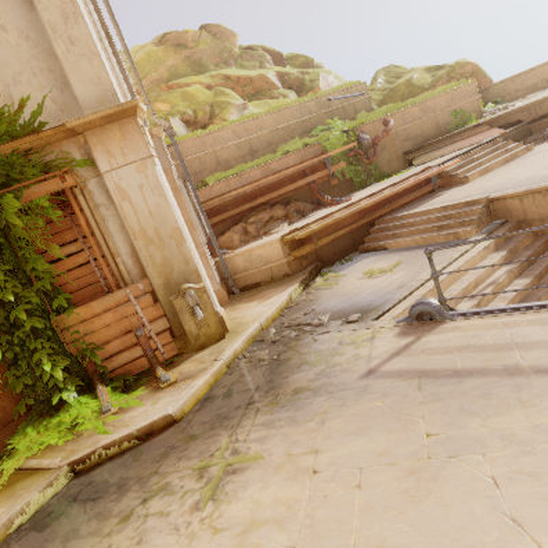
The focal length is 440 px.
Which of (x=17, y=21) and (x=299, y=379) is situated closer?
(x=299, y=379)

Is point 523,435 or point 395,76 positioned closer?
point 523,435

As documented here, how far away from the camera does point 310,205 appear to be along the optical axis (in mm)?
14580

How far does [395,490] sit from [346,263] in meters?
8.38

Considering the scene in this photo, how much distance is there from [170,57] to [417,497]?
1073 inches

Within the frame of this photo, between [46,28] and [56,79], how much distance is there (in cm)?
76

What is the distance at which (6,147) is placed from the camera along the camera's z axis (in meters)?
7.07

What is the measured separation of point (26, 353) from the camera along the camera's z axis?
7001 millimetres

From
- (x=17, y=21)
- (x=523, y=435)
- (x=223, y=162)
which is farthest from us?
(x=223, y=162)

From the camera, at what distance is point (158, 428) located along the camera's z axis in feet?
19.4

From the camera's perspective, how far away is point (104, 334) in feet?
25.7

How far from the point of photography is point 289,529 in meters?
3.44

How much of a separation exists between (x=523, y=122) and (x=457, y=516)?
16077 millimetres

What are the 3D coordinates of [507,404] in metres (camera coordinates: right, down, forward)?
(2.09, 1.20, 4.08)

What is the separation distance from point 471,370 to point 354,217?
803 centimetres

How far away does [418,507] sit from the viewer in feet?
10.7

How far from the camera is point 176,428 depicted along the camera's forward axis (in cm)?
586

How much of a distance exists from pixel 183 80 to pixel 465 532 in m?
24.2

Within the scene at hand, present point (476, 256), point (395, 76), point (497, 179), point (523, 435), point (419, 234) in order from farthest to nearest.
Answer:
point (395, 76) > point (497, 179) > point (419, 234) > point (476, 256) > point (523, 435)

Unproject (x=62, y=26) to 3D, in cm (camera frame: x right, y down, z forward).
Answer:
(-356, -410, 755)

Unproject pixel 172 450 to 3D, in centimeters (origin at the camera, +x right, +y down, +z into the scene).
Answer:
(-129, 223, 531)

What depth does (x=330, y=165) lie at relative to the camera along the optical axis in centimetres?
1447

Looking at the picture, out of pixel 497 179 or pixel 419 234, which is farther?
pixel 497 179
